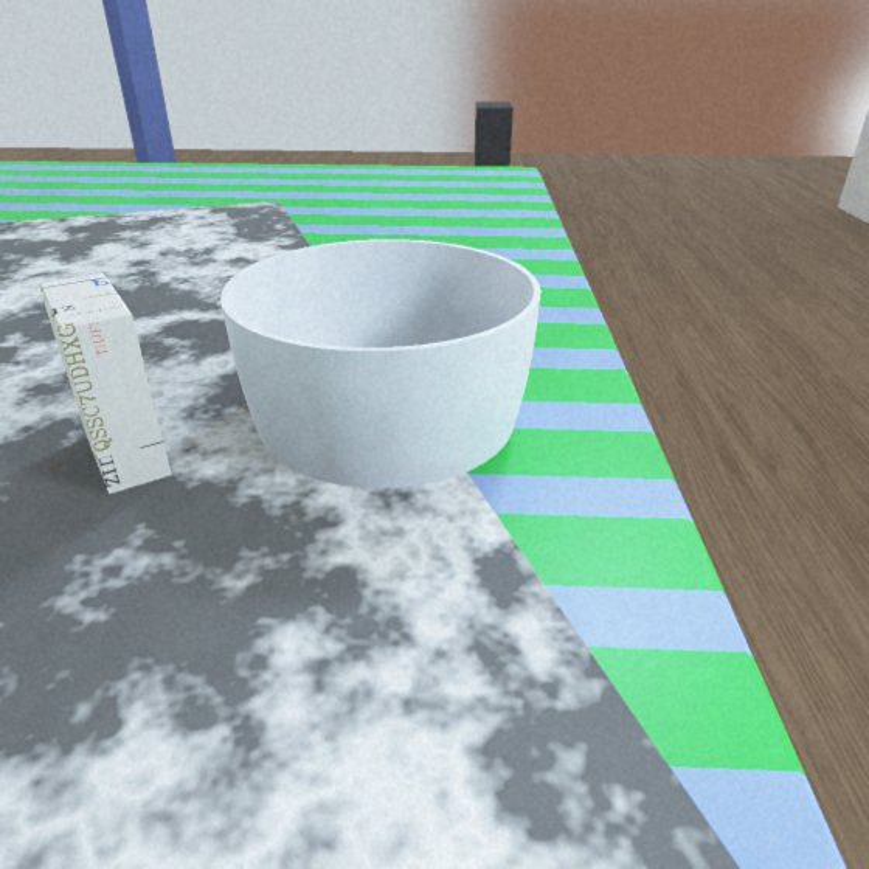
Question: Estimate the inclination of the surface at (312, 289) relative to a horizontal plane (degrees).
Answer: 86

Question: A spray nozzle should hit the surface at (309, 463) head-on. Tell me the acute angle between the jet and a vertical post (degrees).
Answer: 79

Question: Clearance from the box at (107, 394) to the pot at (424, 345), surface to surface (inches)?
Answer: 1.1

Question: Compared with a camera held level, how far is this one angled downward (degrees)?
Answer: 32

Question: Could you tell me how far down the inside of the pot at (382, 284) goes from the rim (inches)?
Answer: 1.9

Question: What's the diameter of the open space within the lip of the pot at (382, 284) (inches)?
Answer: 4.2

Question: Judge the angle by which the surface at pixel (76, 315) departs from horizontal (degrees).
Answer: 2

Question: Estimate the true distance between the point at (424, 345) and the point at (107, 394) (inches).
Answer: 3.9

